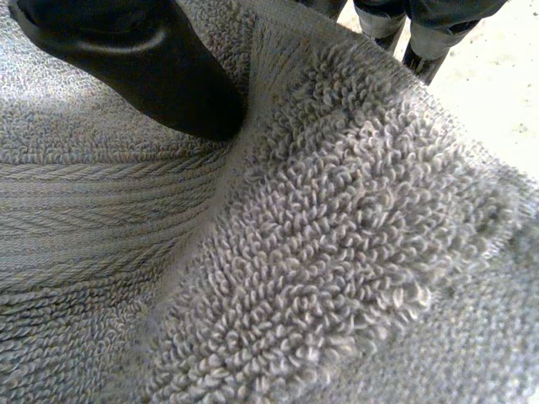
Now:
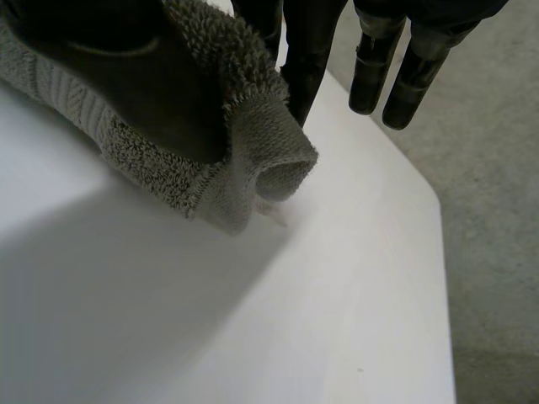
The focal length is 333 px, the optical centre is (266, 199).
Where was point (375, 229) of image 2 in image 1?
out of view
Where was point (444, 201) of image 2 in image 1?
out of view
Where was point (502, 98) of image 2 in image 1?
out of view
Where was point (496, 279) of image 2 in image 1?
out of view
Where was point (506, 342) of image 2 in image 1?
out of view
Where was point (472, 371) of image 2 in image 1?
out of view
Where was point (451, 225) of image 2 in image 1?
out of view
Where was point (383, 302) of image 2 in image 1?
out of view
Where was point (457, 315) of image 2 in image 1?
out of view
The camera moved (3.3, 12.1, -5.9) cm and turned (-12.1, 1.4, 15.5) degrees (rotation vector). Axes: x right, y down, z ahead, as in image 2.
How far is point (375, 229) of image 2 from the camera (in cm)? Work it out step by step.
Same point in image 1: out of view, so can't triangulate
Estimated depth ≈ 35.6 cm
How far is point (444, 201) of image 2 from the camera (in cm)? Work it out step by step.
Same point in image 1: out of view, so can't triangulate
Estimated depth ≈ 64.0 cm
